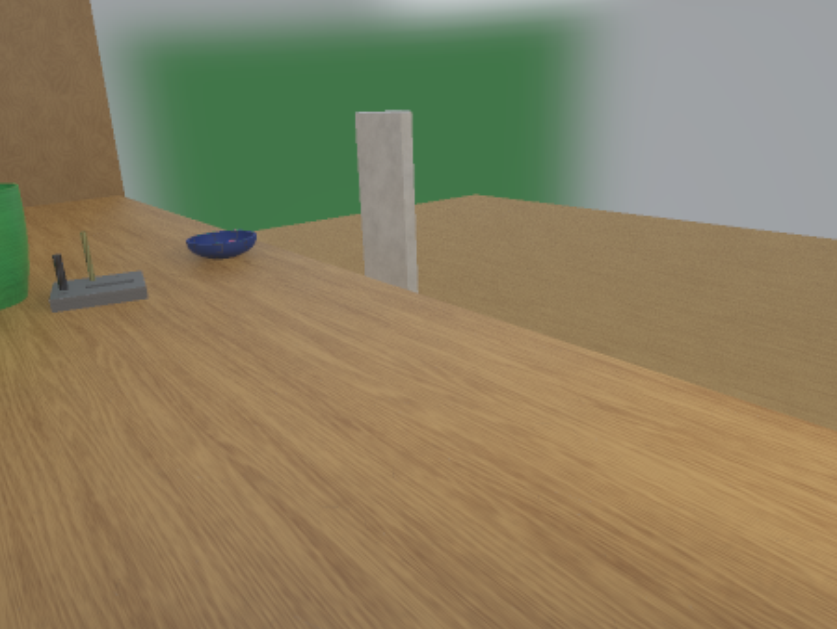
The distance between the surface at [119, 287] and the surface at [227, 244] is 18 cm.
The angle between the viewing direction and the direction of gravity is 72 deg.
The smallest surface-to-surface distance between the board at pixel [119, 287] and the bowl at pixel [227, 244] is 10 cm.
